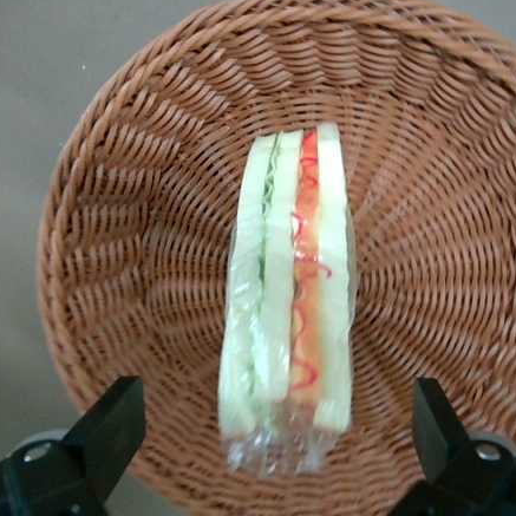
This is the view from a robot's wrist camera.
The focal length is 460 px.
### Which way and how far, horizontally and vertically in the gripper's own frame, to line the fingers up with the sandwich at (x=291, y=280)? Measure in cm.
0.2 cm to the right; 3.3 cm up

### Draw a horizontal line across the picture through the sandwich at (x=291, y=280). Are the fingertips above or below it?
below

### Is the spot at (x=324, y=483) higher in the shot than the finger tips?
no

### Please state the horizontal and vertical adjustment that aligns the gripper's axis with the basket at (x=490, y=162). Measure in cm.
10.8 cm to the right; 7.9 cm up

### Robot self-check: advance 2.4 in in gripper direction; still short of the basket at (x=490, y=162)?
yes

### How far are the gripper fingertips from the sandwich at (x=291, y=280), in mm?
40 mm

